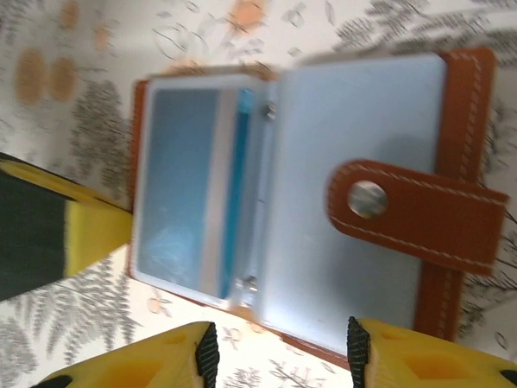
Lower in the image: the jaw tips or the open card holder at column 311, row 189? the jaw tips
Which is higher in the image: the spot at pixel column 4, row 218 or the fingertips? the spot at pixel column 4, row 218
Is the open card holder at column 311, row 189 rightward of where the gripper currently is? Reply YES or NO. YES
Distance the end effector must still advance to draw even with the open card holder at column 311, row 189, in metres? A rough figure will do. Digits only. 0.04
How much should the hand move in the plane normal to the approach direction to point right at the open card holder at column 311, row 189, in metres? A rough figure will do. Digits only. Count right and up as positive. 0.01, 0.03
